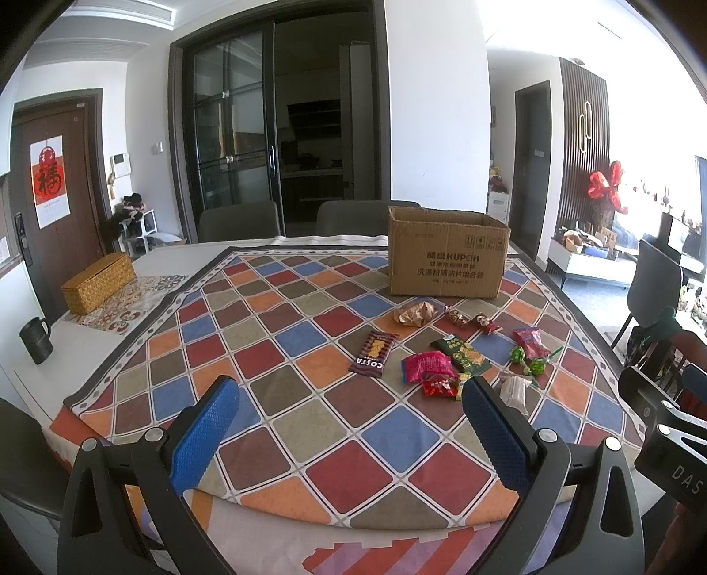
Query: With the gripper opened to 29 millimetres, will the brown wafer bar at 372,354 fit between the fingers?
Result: nope
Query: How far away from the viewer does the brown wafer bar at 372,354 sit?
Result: 38.2 centimetres
